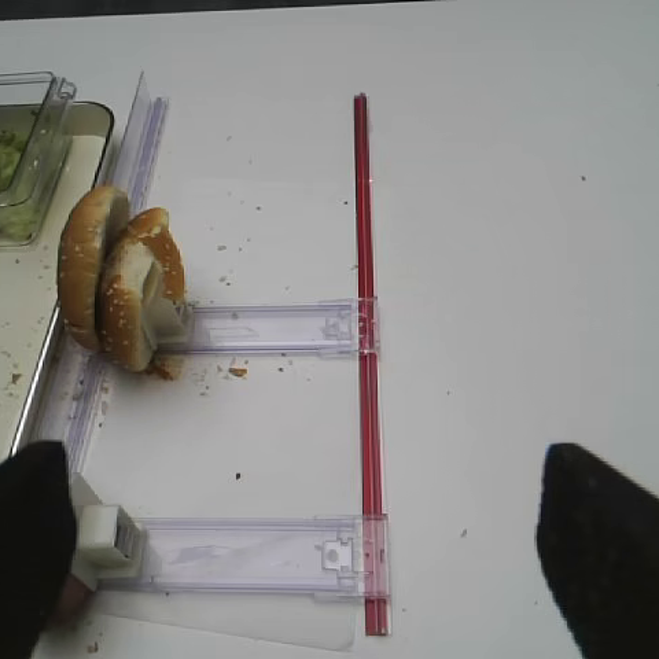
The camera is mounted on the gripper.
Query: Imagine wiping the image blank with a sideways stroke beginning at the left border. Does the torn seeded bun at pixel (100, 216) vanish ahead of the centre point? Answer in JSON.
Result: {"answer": "yes"}
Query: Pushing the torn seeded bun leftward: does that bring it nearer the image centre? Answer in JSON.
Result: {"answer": "no"}
